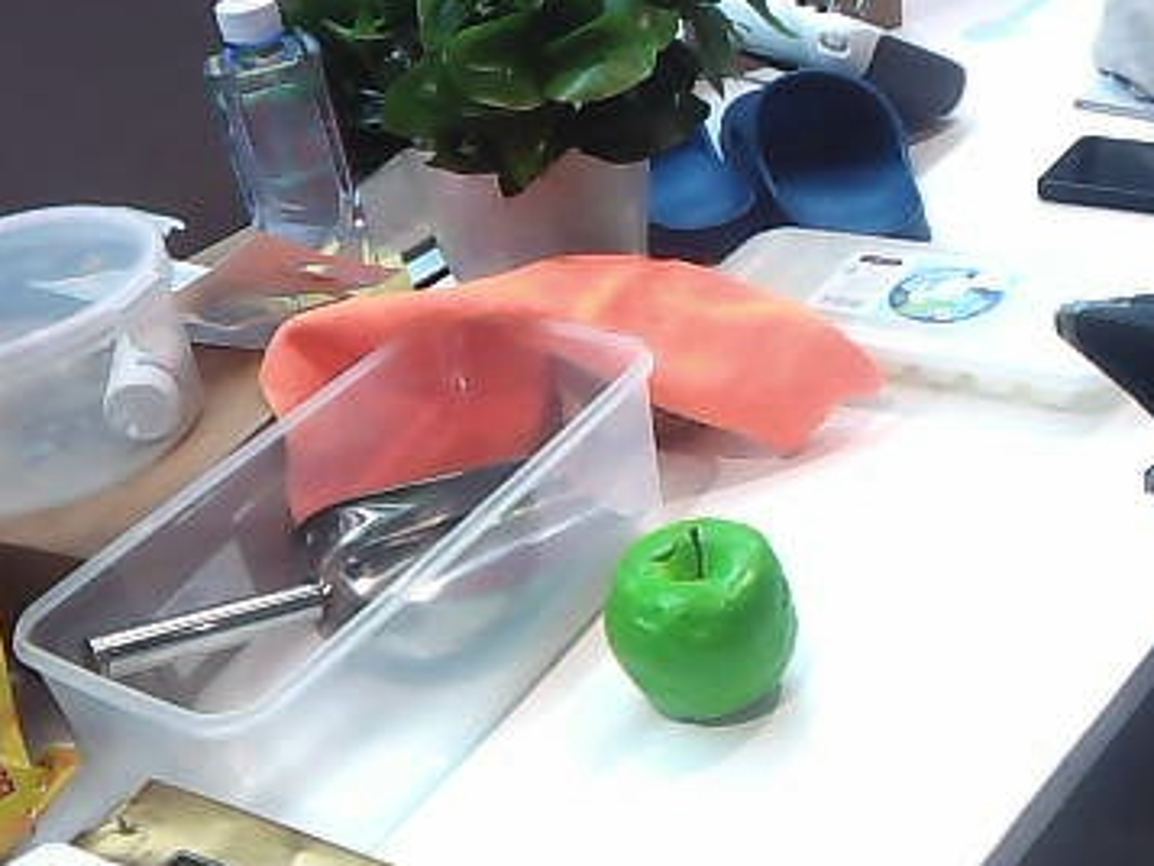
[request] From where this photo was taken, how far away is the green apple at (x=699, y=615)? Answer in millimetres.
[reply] 573 millimetres
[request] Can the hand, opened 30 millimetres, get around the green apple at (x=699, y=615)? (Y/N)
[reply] N
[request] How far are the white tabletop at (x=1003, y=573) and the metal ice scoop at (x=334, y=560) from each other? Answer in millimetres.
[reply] 307 millimetres
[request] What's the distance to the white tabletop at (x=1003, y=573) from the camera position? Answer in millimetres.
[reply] 670 millimetres
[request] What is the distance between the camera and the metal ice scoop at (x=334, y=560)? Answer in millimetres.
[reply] 673 millimetres
